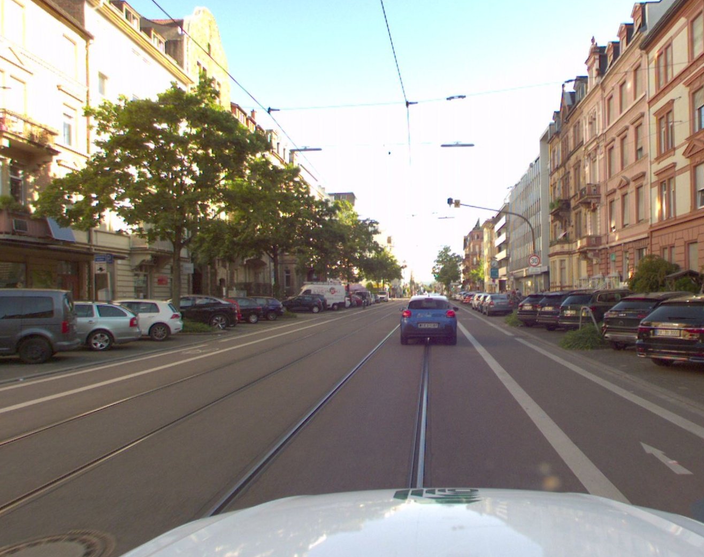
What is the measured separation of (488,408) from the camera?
6.71m

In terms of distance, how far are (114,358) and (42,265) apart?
12834mm

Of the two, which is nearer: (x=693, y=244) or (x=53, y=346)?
(x=53, y=346)

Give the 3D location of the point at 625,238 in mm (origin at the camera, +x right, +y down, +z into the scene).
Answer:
(17866, -2584, 31404)

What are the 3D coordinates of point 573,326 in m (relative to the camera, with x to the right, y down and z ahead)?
(7.58, 1.62, 16.65)

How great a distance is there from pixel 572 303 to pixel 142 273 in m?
26.3

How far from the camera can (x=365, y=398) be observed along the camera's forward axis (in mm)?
7711

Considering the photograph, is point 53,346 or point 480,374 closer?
point 480,374

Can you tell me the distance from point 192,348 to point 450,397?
39.3 feet

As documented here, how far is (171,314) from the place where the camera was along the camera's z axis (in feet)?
65.9

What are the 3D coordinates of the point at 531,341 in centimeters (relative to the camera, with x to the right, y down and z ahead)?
(607, 207, 1659)

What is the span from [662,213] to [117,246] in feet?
98.3

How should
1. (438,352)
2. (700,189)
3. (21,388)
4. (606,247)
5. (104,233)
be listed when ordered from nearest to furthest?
(21,388), (438,352), (700,189), (104,233), (606,247)

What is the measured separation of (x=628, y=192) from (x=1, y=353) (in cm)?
3168

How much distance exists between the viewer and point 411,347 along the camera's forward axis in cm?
1476

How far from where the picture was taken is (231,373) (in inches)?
423

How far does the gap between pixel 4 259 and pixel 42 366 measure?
41.0 ft

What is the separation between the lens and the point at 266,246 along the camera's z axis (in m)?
36.2

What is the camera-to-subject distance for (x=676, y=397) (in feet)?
23.3

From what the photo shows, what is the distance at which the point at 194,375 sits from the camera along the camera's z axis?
10.8m

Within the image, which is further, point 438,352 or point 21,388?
point 438,352

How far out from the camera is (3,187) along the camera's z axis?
2366 cm

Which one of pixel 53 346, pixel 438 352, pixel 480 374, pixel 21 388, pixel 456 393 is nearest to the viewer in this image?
pixel 456 393
